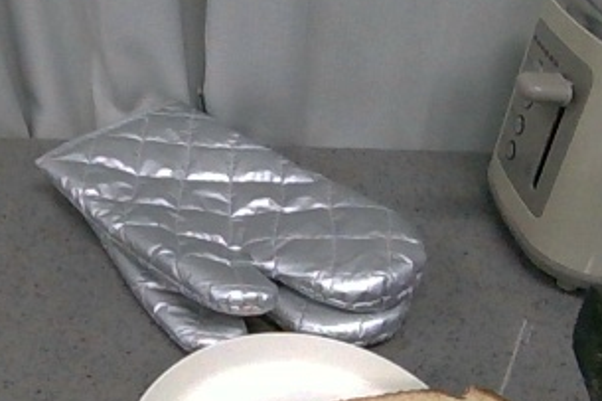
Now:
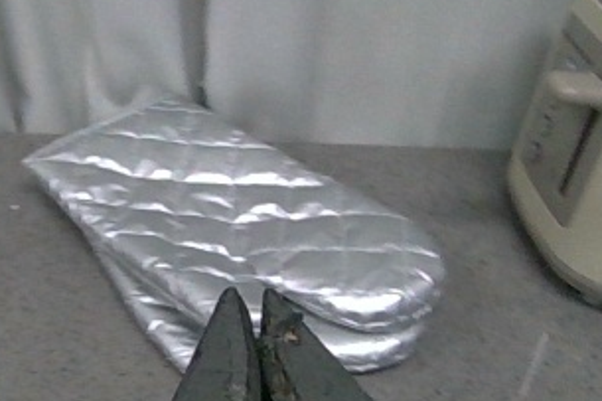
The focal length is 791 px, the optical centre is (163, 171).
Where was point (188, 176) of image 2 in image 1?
[189, 175]
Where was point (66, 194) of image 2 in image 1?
[76, 190]
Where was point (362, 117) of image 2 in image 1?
[352, 121]
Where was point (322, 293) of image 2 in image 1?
[313, 276]
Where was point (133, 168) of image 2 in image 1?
[137, 168]
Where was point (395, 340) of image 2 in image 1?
[380, 319]
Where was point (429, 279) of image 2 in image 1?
[411, 263]
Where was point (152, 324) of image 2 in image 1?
[157, 306]
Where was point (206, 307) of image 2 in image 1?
[205, 287]
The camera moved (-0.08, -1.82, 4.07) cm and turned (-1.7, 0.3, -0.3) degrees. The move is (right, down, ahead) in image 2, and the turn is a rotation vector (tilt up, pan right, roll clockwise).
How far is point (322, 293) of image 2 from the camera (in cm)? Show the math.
Match in image 1: (313, 276)
Lens distortion: small
Without the rotation = (313, 276) rotated by (1.7, -0.3, 0.3) degrees = (308, 253)
Shift in y = 253 - 293 = -40 px
Pixels from centre = 253 - 171 = 82 px
Depth = (focal length · move down - pixels from centre · move ahead) / shift = (791 · (-1.82) - 82 · 4.07) / (-40) = (-1439.62 - 333.74) / (-40) = -1773.36 / (-40) = 44.3 cm
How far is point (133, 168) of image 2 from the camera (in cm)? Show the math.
Match in image 1: (137, 168)
Lens distortion: small
Without the rotation = (137, 168) rotated by (1.7, -0.3, 0.3) degrees = (133, 144)
Shift in y = 144 - 168 = -24 px
Pixels from centre = 144 - 171 = -27 px
Depth = (focal length · move down - pixels from centre · move ahead) / shift = (791 · (-1.82) - (-27) · 4.07) / (-24) = (-1439.62 - (-109.89)) / (-24) = -1329.73 / (-24) = 55.4 cm
